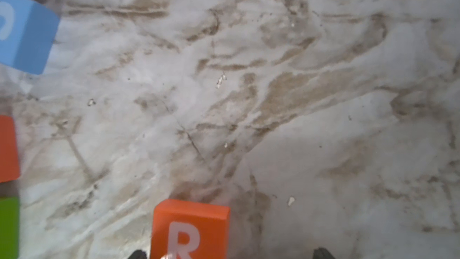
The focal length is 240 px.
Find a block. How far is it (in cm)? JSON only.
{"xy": [190, 226], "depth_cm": 9.3}
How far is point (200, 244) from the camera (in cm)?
9.2
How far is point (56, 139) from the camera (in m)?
0.12
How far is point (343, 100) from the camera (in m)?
0.10
